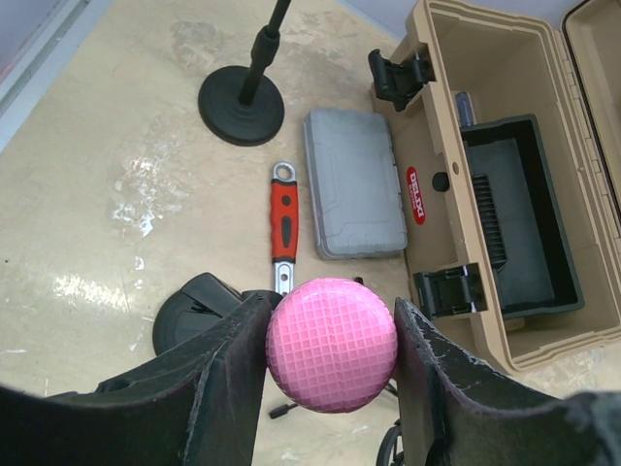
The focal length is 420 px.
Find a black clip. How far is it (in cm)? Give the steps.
Pixel: (450, 290)
Edges: (445, 268), (453, 314)
Size in pixels = sqrt((453 - 445)^2 + (314 - 268)^2) = 47 px
Actual size: about 5.1 cm
Depth = focal length * actual size / size in pixels = 420 * 5.1 / 47 = 45.6 cm
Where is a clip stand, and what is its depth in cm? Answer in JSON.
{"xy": [239, 96], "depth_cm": 52.1}
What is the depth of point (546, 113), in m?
0.587
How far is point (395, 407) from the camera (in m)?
0.543
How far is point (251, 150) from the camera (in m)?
0.539
